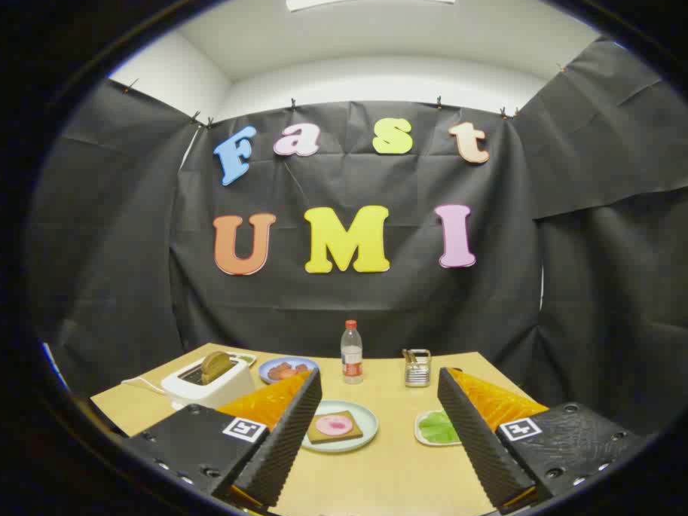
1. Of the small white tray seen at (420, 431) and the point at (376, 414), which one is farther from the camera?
the point at (376, 414)
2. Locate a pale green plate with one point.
(368, 430)
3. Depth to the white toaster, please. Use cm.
33.4 cm
